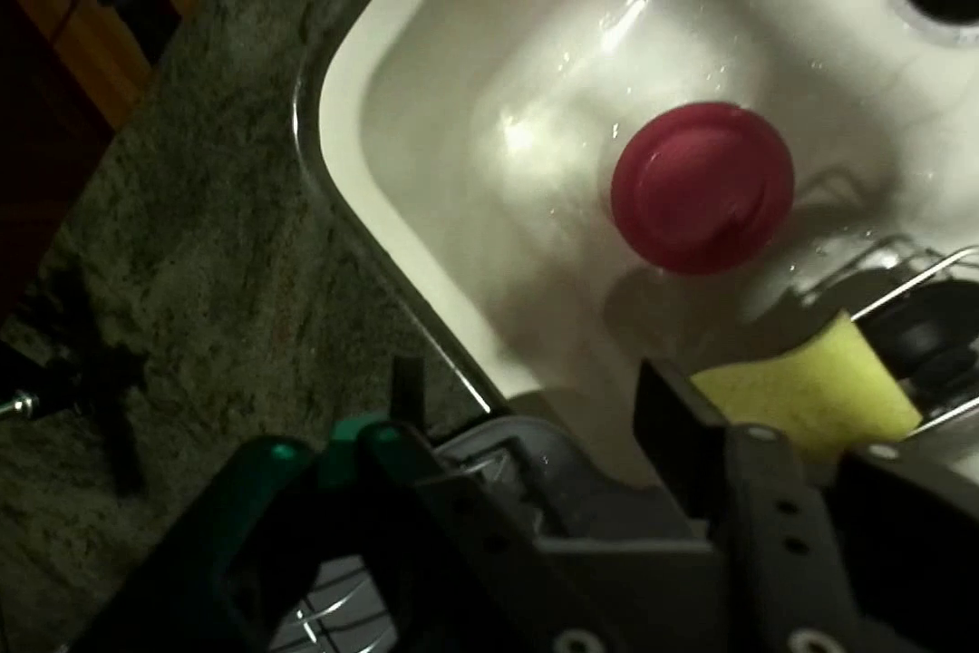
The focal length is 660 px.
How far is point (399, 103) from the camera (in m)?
0.452
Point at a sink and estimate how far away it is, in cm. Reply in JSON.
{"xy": [421, 150], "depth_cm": 47.9}
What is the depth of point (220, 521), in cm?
9.9
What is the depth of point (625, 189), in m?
0.520
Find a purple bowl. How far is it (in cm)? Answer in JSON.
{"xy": [702, 186], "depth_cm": 49.3}
